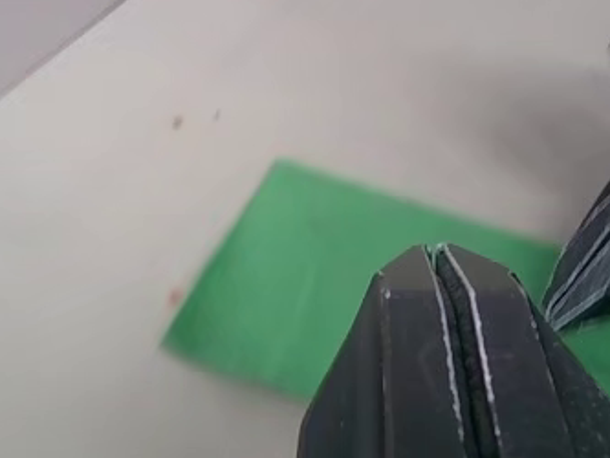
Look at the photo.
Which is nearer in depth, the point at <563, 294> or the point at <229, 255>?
The point at <563, 294>.
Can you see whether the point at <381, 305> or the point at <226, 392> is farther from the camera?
The point at <226, 392>.
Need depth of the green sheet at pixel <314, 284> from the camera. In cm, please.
About 19.9 cm.
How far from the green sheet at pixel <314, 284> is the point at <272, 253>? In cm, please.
About 1.7 cm.
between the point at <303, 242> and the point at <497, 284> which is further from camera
The point at <303, 242>.
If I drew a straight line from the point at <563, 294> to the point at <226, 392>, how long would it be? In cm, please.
About 8.9 cm.
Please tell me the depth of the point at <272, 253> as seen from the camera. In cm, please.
About 20.8 cm.
